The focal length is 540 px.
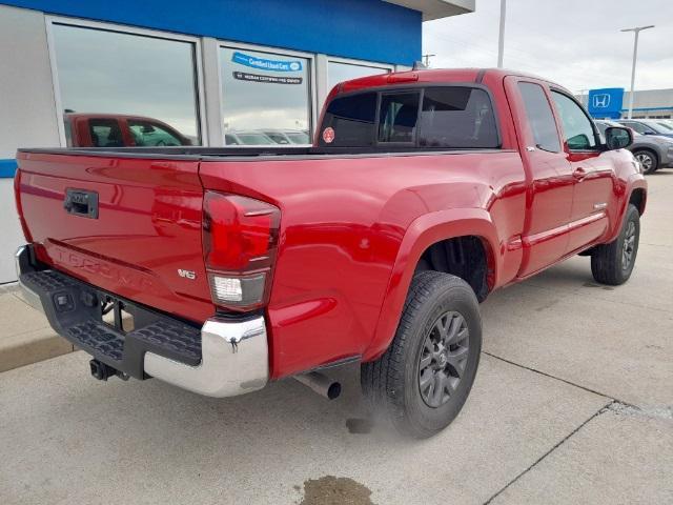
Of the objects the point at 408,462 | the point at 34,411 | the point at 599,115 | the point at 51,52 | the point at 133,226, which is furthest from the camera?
the point at 599,115

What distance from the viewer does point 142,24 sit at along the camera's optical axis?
19.1ft

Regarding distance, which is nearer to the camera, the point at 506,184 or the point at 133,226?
the point at 133,226

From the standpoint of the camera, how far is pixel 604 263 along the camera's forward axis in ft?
17.3

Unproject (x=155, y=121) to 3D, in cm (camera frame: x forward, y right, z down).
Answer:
(632, -212, -153)

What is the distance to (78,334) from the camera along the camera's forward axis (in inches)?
98.5

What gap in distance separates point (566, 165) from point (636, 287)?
225 cm

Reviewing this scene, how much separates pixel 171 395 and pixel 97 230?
53.9 inches

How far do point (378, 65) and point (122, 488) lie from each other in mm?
7876

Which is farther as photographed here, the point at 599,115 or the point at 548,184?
the point at 599,115

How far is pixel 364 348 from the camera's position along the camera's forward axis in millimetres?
2293

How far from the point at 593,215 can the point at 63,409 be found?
412cm

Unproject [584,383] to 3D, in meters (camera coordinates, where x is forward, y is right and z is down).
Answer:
(3.34, 1.53, 0.81)

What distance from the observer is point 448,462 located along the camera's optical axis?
259 cm

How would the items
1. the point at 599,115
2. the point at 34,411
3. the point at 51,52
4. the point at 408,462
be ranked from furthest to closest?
the point at 599,115, the point at 51,52, the point at 34,411, the point at 408,462

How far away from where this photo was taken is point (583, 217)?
167 inches

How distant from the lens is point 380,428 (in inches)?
113

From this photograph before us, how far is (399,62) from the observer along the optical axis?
9.14m

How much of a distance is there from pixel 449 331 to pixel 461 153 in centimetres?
95

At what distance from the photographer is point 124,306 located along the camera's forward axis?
7.92 ft

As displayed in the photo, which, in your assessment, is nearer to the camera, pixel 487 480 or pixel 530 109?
pixel 487 480

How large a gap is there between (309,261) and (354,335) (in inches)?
16.4

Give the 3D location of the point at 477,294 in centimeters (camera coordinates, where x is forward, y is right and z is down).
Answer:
(331, 87, 25)
